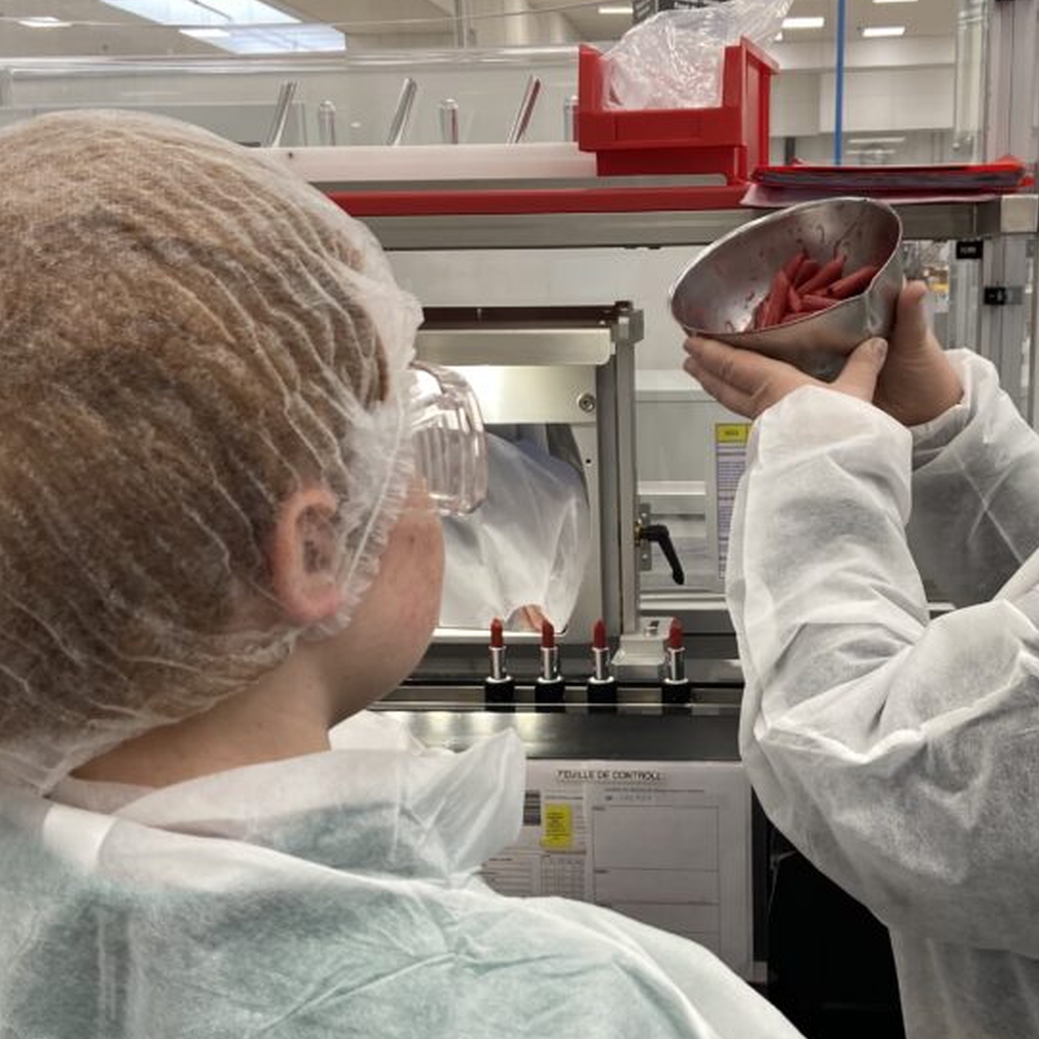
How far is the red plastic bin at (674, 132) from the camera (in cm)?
132.1
